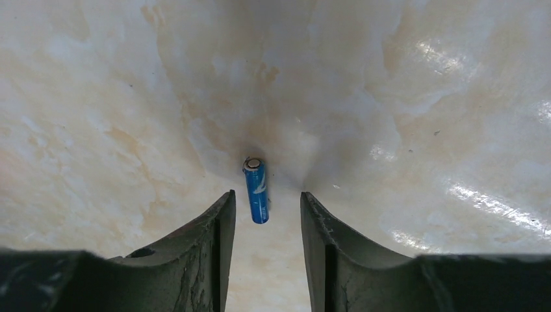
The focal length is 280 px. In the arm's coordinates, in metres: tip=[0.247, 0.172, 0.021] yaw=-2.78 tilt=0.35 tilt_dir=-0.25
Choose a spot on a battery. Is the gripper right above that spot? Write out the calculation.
Battery: at (253, 165)
Spot straight below the gripper: (270, 191)
Gap right in the image: about -0.008 m
Gap up in the image: about 0.018 m
Image right, in the arm's axes = (cos(yaw), sin(yaw)) = (cos(-2.78), sin(-2.78)) = (-0.935, -0.354)
Image up, in the arm's axes = (-sin(yaw), cos(yaw)) = (0.354, -0.935)
Move = gap right * image right + gap up * image up = -0.008 * (-0.935, -0.354) + 0.018 * (0.354, -0.935) = (0.014, -0.014) m
Target = tip + move = (0.247, 0.172) + (0.014, -0.014) = (0.261, 0.158) m
Length of the move = sqrt(0.014^2 + (-0.014)^2) = 0.01980 m
Lined up (within 0.02 m)? 0.01980 < 0.02, so yes
